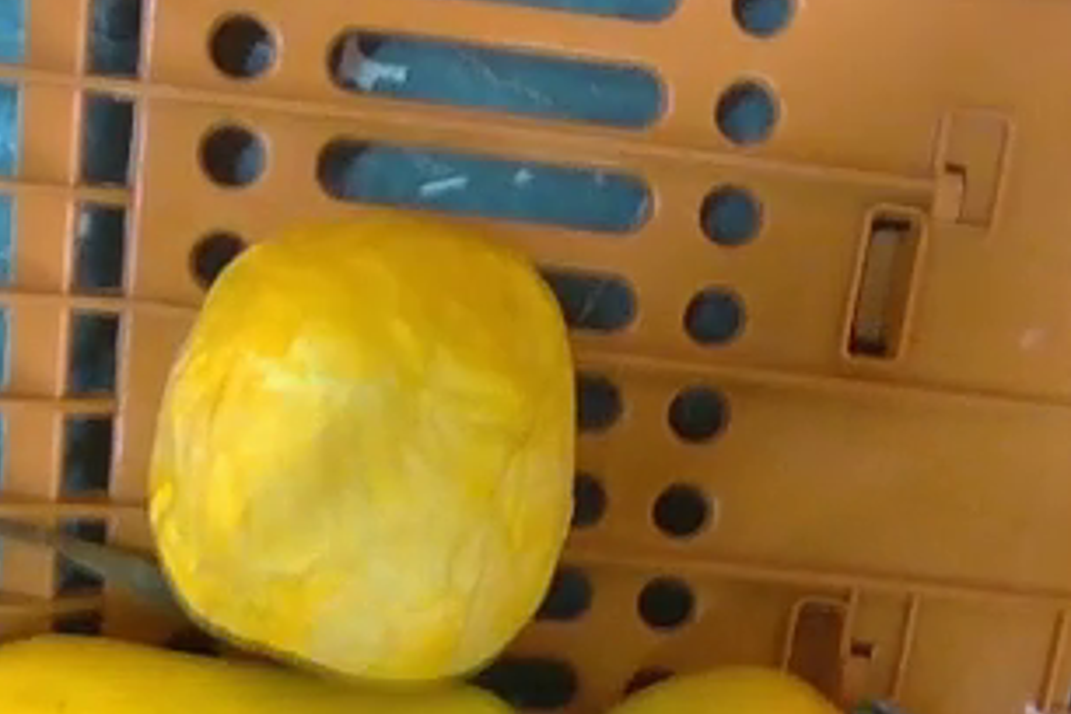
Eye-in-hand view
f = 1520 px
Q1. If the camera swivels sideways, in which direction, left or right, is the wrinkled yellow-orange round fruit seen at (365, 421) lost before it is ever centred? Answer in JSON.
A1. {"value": "right"}

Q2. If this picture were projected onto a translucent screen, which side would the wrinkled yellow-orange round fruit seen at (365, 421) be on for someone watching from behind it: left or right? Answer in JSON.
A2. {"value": "right"}

